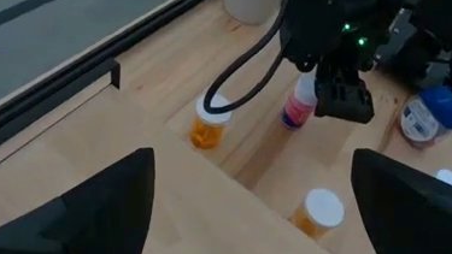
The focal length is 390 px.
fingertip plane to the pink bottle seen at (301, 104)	0.400 metres
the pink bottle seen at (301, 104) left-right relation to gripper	right
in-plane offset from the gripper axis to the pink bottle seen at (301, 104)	right 0.095 metres / down 0.129 metres
